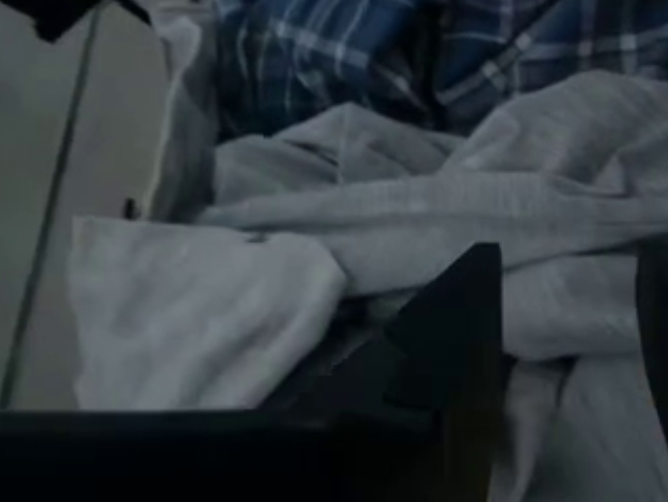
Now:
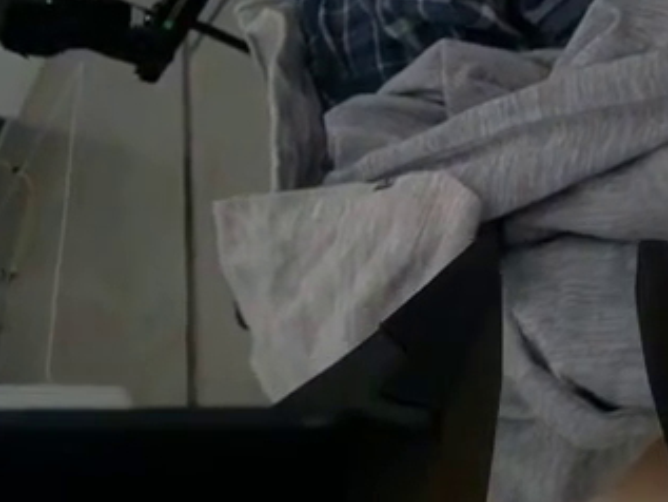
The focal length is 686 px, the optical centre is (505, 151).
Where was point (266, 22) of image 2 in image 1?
[181, 30]
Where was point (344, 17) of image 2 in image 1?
[263, 44]
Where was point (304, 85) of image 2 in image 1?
[206, 103]
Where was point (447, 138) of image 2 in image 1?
[331, 206]
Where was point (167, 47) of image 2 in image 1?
[75, 10]
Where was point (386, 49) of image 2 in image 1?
[297, 89]
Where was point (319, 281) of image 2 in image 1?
[167, 323]
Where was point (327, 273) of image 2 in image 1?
[178, 317]
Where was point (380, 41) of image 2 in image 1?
[293, 80]
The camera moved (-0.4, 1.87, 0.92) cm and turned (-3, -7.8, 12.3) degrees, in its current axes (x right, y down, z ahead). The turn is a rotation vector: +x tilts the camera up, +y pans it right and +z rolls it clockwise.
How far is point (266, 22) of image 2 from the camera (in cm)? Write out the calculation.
In image 1: (181, 30)
Lens distortion: small
With the camera's turn undone = (181, 30) rotated by (3, 7.8, -12.3) degrees = (266, 60)
Shift in y = 60 − 22 = 38 px
Pixels from centre = 60 − 151 = -91 px
Depth = (focal length × move down − pixels from centre × move ahead) / shift = (686 × 1.87 − (-91) × 0.92) / 38 = (1282.82 − (-83.72)) / 38 = 1366.54 / 38 = 36.0 cm
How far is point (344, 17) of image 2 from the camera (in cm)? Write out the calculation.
In image 1: (263, 44)
Lens distortion: small
With the camera's turn undone = (263, 44) rotated by (3, 7.8, -12.3) degrees = (342, 55)
Shift in y = 55 − 17 = 38 px
Pixels from centre = 55 − 151 = -96 px
Depth = (focal length × move down − pixels from centre × move ahead) / shift = (686 × 1.87 − (-96) × 0.92) / 38 = (1282.82 − (-88.32)) / 38 = 1371.14 / 38 = 36.1 cm
